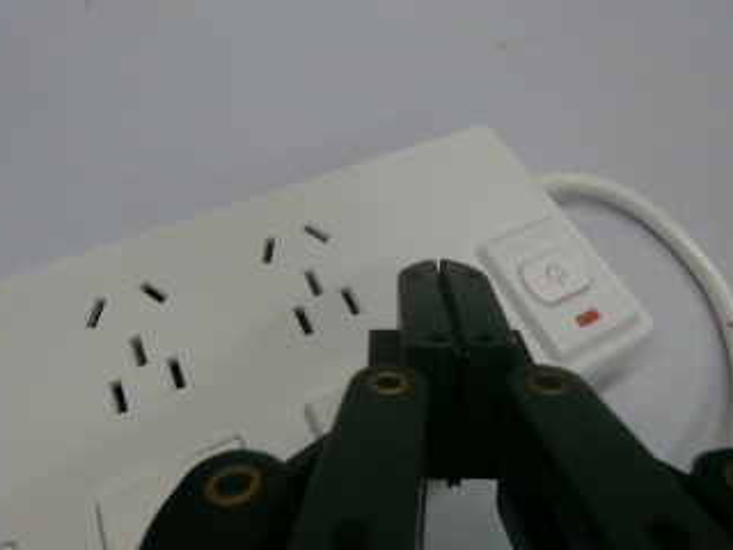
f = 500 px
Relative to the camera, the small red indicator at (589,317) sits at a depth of 12.5cm.
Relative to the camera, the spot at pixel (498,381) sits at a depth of 7.8cm.
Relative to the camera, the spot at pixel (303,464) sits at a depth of 6.7cm.
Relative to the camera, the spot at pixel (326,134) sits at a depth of 19.2cm.
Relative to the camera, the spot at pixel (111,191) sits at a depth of 17.4cm.
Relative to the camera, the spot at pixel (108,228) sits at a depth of 16.6cm.
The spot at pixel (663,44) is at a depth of 23.1cm.
